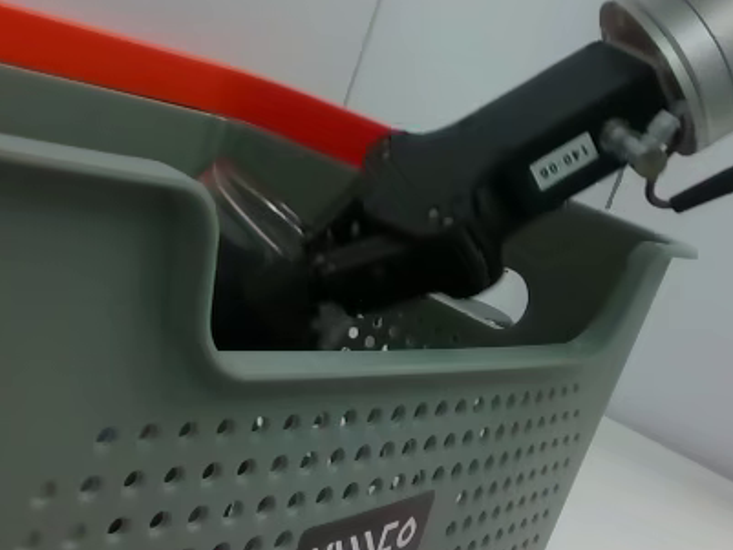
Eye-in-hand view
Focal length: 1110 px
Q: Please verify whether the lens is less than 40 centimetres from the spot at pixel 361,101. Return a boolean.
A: false
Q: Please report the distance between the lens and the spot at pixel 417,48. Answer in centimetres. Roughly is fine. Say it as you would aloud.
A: sixty-five centimetres
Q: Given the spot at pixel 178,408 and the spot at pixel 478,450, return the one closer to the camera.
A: the spot at pixel 178,408
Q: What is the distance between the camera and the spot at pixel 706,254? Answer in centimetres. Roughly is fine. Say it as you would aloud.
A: ninety centimetres
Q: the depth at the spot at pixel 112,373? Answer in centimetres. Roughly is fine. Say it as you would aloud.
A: twenty centimetres
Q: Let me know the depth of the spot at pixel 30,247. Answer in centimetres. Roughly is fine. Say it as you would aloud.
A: eighteen centimetres
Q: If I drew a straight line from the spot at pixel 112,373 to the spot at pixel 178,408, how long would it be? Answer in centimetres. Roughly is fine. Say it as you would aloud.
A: two centimetres
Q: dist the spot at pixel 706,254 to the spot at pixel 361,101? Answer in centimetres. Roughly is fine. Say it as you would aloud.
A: thirty-nine centimetres
